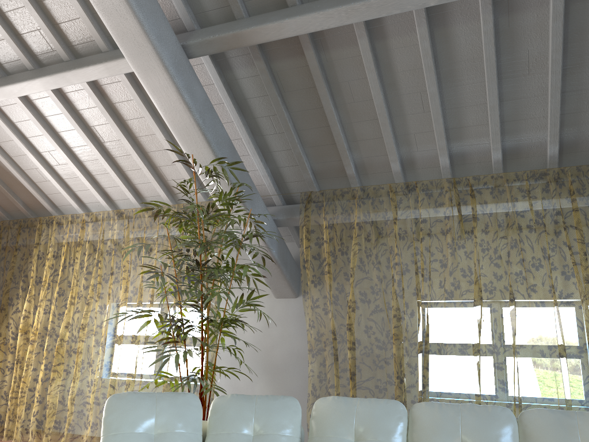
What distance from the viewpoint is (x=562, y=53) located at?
11.6ft

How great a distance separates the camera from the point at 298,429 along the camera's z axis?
2567 millimetres

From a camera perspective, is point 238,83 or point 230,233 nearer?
point 230,233

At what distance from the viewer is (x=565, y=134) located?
4080 mm

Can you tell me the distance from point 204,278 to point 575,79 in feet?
10.0

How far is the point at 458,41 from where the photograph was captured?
12.1 ft

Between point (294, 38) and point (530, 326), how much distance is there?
24.3 feet

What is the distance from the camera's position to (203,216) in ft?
13.0

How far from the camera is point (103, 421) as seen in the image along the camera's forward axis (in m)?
2.44

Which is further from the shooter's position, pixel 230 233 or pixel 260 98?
pixel 260 98

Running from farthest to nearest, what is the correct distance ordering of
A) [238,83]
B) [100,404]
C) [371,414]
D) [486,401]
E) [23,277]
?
1. [23,277]
2. [100,404]
3. [486,401]
4. [238,83]
5. [371,414]

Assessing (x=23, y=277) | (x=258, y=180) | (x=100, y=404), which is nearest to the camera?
(x=258, y=180)

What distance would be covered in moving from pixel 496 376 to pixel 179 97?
7.96 meters

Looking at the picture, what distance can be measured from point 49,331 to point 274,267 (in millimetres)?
11694

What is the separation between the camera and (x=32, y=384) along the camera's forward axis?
14.4 m

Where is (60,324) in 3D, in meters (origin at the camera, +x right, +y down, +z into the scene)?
(-6.70, 2.98, 14.62)

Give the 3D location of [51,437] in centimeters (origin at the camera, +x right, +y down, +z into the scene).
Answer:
(-629, 561, 1321)

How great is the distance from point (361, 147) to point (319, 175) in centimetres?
57

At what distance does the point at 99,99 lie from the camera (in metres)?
4.74

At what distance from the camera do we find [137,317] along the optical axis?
11.7 ft

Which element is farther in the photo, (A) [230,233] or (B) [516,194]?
(B) [516,194]

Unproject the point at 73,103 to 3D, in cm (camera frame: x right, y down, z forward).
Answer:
(-214, -113, 493)

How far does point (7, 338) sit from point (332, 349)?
1037 cm
